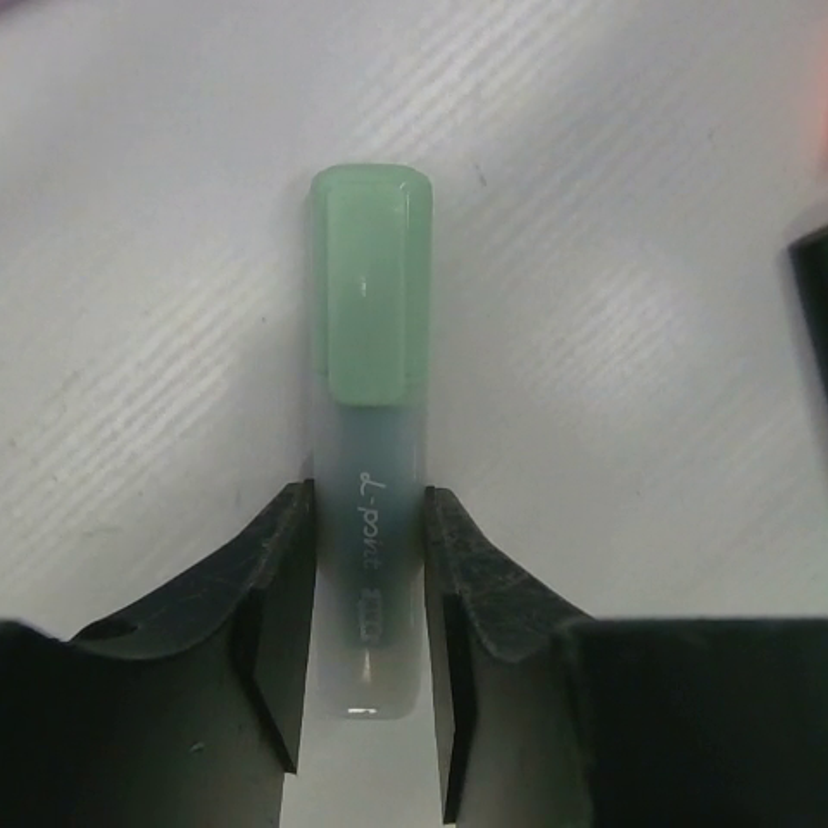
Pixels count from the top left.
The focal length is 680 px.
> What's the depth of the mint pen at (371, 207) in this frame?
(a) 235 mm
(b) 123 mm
(b)
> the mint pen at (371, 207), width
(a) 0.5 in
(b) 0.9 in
(b)
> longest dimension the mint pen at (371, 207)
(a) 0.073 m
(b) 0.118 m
(b)
